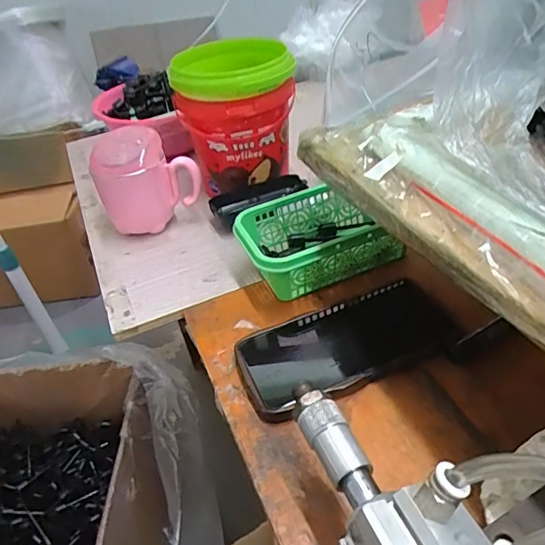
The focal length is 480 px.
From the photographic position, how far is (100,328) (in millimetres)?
1577

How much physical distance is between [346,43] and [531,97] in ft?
0.955

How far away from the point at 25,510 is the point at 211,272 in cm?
53.4

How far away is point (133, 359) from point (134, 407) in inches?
3.10

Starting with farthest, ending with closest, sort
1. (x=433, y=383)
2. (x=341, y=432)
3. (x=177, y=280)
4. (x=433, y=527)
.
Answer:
(x=177, y=280)
(x=433, y=383)
(x=341, y=432)
(x=433, y=527)

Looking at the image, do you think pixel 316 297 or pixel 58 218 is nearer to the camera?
pixel 316 297

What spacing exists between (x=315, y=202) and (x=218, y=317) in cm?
14.7

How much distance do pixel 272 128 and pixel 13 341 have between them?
4.429 feet

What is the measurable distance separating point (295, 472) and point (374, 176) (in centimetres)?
19.6

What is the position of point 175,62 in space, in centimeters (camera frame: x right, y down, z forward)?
(-10.5, -22.8, 51.8)

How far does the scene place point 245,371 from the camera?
0.365 metres

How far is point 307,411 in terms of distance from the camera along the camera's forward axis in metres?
0.254

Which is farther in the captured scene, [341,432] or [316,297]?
[316,297]

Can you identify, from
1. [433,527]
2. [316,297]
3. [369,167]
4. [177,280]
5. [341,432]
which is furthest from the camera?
[177,280]

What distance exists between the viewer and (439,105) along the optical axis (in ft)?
0.821

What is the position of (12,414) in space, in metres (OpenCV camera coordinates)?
(-0.444, 0.242, 0.812)

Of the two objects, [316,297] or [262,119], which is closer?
[316,297]

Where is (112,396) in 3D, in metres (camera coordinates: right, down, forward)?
(-0.272, 0.210, 0.806)

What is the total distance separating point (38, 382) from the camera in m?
0.774

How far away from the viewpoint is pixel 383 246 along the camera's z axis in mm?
427

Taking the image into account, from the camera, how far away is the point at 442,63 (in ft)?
0.784

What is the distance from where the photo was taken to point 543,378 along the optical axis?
0.349m

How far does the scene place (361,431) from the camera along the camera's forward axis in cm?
31.6
